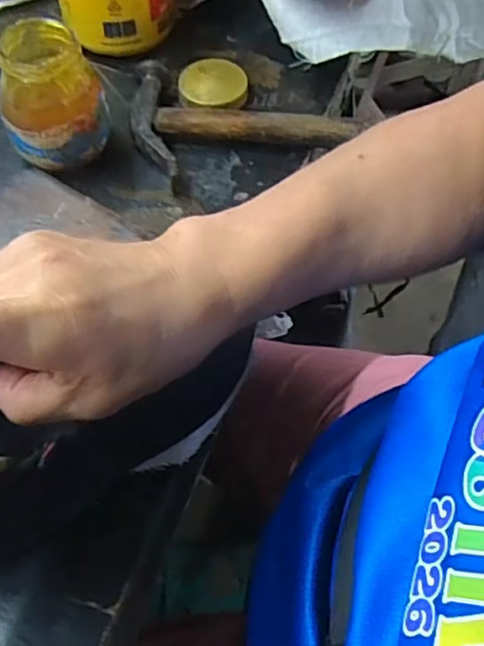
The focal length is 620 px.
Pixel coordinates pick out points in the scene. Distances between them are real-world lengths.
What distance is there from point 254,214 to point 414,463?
13.6 cm

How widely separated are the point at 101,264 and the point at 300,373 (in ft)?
1.16

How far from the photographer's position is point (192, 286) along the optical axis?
25.1cm

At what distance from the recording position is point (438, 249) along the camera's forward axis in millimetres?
316

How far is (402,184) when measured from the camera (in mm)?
306

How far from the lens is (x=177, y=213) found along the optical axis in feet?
1.43

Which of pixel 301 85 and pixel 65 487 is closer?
pixel 65 487

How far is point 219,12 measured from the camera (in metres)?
0.53

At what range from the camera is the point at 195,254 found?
26.4cm

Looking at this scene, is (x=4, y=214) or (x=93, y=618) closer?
(x=93, y=618)

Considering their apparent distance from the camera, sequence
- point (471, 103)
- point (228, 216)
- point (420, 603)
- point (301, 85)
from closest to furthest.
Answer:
point (420, 603) < point (228, 216) < point (471, 103) < point (301, 85)

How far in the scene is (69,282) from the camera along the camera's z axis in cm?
21.7

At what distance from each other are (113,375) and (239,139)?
276mm

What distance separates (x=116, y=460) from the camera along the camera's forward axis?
338mm

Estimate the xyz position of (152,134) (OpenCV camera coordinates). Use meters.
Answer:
(-0.065, -0.135, 0.442)

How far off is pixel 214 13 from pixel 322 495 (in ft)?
1.37

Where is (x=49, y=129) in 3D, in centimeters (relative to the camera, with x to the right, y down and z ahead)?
(-12.8, -12.8, 40.6)

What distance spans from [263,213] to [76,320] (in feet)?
0.37

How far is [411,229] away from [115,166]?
24.1cm

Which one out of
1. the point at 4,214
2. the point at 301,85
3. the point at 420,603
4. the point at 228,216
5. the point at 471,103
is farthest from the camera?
the point at 301,85

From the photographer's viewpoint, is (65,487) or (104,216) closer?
(65,487)

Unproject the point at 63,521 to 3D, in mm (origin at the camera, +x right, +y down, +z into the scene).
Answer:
(-96, 106, 327)

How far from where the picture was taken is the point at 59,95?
1.302ft
